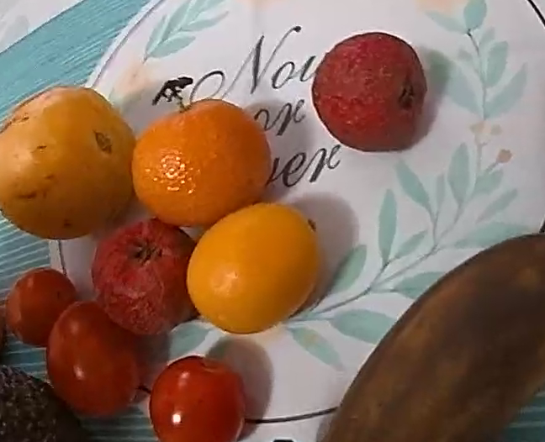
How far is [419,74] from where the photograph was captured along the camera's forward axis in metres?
0.131

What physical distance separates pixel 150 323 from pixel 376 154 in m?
0.082

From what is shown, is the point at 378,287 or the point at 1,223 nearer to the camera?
the point at 378,287

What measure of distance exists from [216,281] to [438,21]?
109mm

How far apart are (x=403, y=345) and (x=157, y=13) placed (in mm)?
189

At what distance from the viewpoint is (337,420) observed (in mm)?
102

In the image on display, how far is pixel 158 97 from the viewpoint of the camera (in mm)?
198

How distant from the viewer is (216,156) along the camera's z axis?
0.137 m

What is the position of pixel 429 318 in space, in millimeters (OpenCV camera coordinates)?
(31, 19, 98)

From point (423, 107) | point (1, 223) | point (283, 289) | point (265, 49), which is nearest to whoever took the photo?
point (283, 289)

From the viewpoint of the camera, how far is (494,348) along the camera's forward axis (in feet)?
0.294

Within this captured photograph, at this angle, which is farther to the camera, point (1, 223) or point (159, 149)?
point (1, 223)

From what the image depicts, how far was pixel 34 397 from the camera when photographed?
147 mm

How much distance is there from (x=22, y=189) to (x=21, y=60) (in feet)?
0.534

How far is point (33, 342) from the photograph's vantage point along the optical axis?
17.0cm

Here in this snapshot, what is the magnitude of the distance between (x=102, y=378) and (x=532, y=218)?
0.131m

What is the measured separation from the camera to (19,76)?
26.3 centimetres

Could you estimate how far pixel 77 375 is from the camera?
0.474 ft

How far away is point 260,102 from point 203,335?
0.260ft

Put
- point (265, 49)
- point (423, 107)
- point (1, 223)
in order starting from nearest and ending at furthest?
1. point (423, 107)
2. point (265, 49)
3. point (1, 223)

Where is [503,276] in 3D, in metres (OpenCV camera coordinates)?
(0.046, 0.010, 0.095)

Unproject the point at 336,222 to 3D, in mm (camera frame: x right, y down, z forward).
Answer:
(18, 0, 148)

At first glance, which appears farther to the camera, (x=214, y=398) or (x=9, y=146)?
(x=9, y=146)
